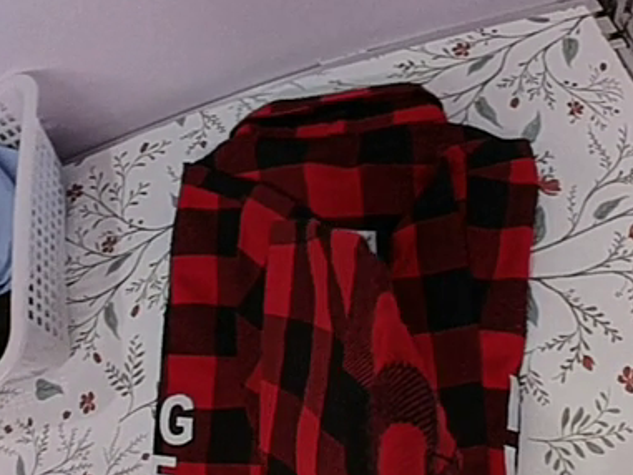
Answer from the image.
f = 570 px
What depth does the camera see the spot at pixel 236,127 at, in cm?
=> Around 44 centimeters.
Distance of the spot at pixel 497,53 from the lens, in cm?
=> Around 44 centimeters.
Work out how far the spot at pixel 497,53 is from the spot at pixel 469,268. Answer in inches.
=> Around 8 inches.
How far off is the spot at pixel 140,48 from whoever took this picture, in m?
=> Around 0.44 meters.
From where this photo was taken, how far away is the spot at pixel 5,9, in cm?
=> Around 37 centimeters.
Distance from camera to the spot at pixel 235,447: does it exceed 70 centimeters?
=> No.
